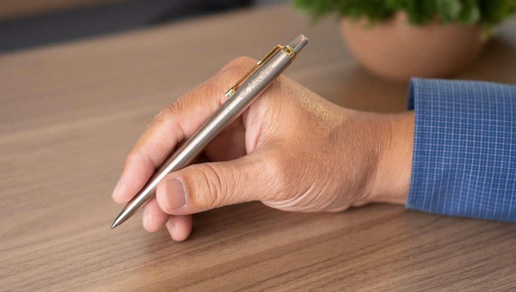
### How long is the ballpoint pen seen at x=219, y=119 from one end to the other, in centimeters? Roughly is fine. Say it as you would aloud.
Thirteen centimetres

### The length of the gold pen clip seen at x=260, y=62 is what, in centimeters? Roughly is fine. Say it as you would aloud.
Four centimetres

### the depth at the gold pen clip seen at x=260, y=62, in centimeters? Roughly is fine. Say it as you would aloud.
Thirty-eight centimetres

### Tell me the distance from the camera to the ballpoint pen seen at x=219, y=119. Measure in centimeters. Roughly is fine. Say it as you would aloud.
Thirty-six centimetres

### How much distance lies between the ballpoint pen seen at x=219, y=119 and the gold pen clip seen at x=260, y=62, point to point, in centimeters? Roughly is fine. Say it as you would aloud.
Four centimetres

